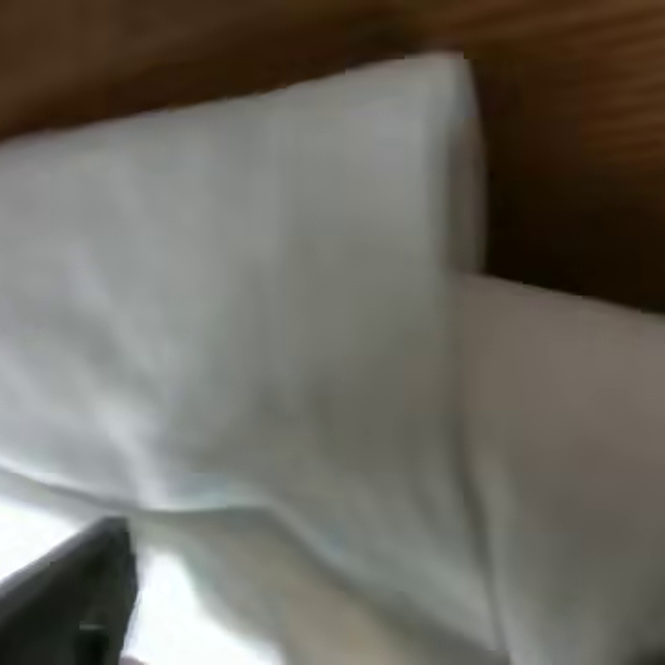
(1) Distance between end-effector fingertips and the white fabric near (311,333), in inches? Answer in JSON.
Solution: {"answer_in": 1.4}
